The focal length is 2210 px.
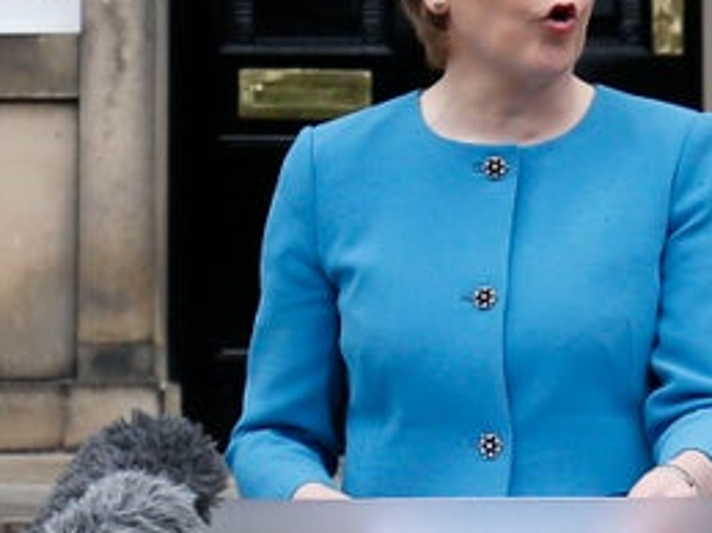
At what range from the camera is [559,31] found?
2.26 metres

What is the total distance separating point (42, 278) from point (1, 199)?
289 millimetres

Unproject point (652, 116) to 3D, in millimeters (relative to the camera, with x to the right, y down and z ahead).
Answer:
(321, -162, 2376)

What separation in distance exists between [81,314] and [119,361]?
192mm

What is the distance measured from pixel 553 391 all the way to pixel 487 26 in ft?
1.26

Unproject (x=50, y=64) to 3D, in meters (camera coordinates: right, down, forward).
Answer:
(-0.97, -0.64, 7.14)

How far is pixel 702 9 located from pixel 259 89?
58.6 inches

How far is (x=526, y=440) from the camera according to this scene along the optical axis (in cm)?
230

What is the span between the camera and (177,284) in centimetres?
723

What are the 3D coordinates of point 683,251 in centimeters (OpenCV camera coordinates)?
(35, -2, 233)

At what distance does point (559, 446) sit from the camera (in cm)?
230

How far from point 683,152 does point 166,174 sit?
4.90 metres

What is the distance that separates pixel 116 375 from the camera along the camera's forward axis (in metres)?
6.98

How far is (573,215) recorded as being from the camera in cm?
234

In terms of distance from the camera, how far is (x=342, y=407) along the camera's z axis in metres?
2.50

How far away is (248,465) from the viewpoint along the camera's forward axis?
7.71 ft

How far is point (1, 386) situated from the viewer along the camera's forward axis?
704 centimetres
